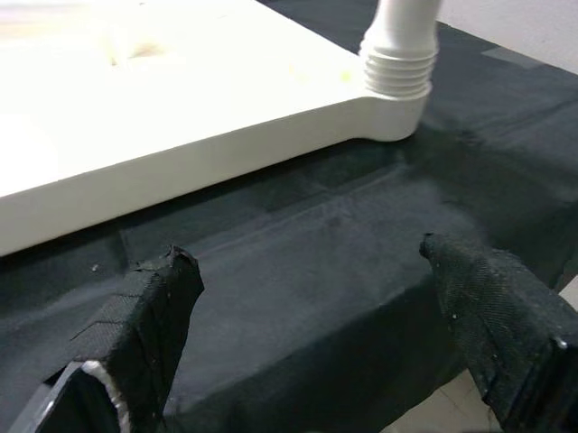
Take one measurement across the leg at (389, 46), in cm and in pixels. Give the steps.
True size ≈ 5.1 cm
Edge pixels: (360, 45), (437, 50)
Size in the image = sqrt((437 - 360)^2 + (50 - 45)^2) = 77 px
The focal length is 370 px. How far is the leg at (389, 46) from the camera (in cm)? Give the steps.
Depth = focal length * true size / size in the image = 370 * 5.1 / 77 = 24.5 cm
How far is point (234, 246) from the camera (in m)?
0.202
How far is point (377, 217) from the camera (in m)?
0.221
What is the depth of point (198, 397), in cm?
14.7
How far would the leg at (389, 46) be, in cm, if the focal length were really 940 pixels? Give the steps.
Depth = focal length * true size / size in the image = 940 * 5.1 / 77 = 62.3 cm
